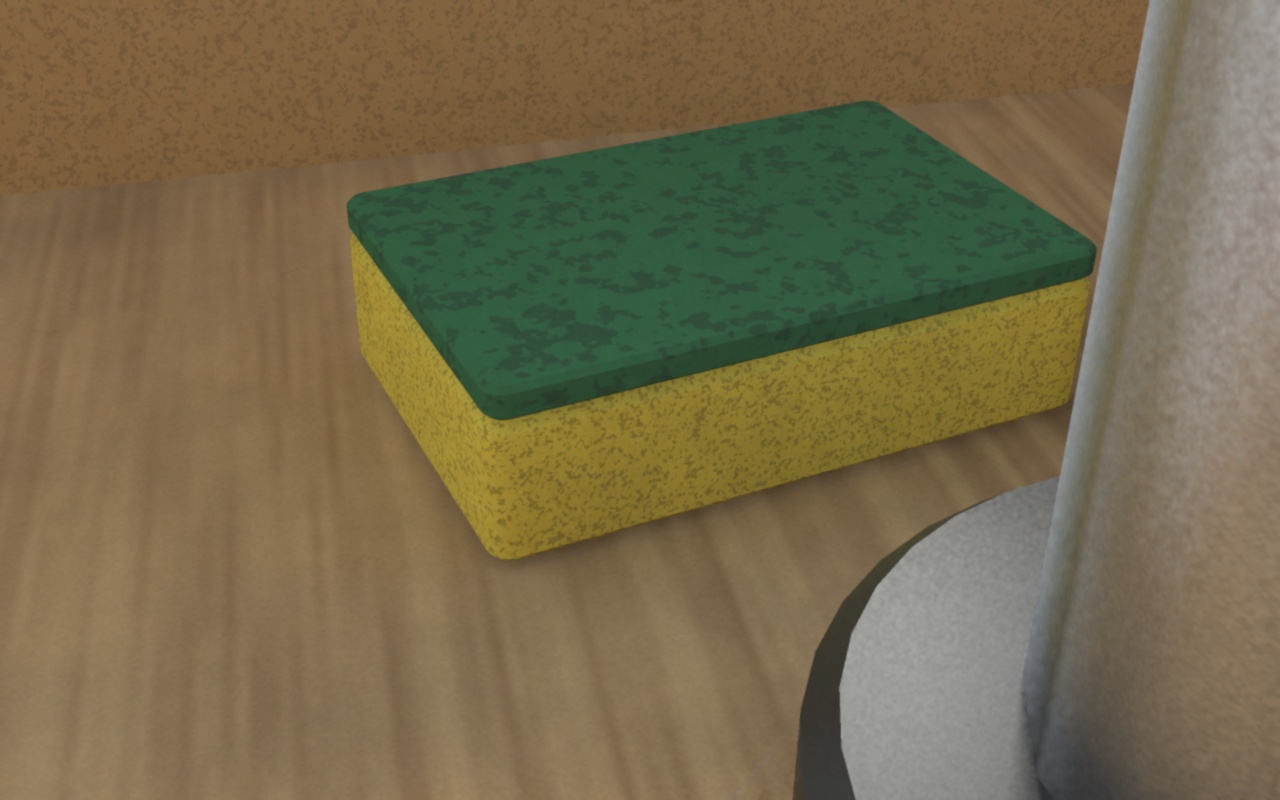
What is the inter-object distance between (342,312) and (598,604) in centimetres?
10.2

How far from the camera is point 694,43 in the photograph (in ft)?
1.251

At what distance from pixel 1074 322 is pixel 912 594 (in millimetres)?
103

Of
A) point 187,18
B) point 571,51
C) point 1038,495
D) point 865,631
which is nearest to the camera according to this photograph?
point 865,631

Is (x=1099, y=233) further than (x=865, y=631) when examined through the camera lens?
Yes

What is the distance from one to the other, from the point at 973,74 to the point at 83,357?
0.754 ft

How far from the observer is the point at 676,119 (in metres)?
0.391

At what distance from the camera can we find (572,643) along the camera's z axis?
0.233 m

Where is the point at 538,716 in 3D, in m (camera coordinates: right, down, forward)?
(-0.014, 0.044, 0.220)

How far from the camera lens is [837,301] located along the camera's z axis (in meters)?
0.252

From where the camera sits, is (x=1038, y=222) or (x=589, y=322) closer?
(x=589, y=322)

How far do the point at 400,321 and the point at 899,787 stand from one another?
13.2cm

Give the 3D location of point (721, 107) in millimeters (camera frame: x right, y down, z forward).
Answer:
(20, -72, 392)

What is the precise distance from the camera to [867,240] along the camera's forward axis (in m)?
0.270

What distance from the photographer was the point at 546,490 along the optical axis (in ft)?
0.795

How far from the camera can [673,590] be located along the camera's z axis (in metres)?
0.244

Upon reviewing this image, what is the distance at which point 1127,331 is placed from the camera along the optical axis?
0.136m
